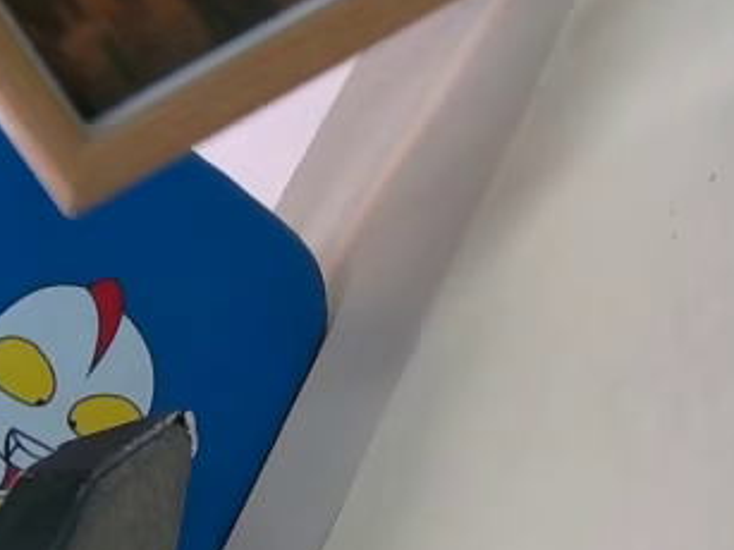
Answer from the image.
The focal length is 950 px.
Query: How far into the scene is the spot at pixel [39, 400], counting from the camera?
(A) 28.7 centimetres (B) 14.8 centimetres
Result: A
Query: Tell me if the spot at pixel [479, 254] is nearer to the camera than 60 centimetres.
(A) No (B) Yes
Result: B
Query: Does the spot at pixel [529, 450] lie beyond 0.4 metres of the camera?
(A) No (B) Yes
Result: A
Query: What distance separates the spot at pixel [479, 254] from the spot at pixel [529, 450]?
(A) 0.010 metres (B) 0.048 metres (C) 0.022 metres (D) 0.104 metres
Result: D
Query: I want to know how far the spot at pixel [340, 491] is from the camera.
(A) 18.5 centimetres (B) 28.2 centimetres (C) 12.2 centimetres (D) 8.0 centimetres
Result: B
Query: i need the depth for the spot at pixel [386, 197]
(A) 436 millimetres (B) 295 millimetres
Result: A
